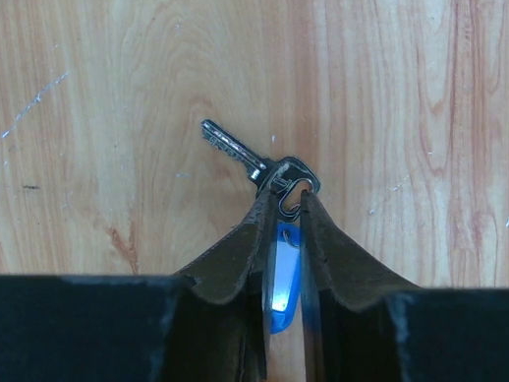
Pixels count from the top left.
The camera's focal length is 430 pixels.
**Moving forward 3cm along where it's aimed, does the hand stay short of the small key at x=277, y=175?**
No

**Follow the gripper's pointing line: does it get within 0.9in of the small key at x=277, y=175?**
Yes

